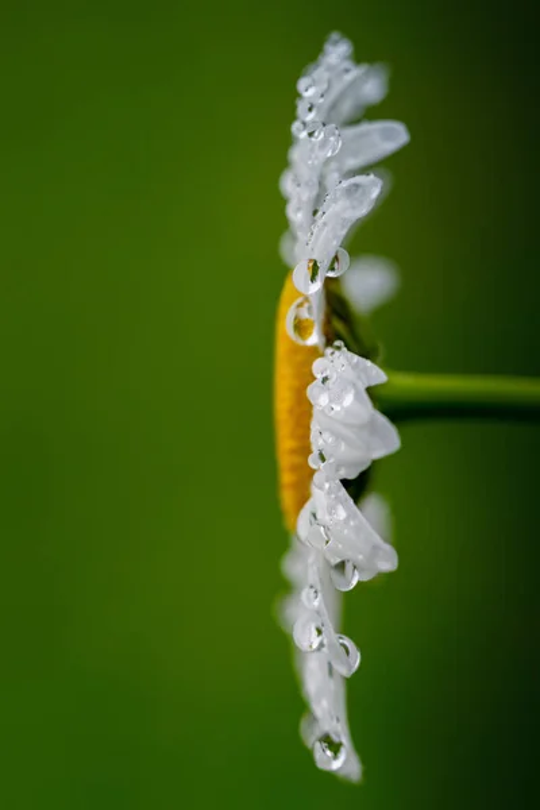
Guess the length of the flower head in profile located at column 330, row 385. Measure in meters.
around 0.040 m

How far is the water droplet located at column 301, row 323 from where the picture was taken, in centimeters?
around 9.4 cm

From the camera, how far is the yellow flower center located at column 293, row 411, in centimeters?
around 9.7 cm

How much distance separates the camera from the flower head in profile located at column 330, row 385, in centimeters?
around 8.7 cm

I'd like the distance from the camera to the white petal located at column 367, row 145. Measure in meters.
around 0.100 m

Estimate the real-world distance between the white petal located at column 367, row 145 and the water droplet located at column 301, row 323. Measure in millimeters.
around 13 mm

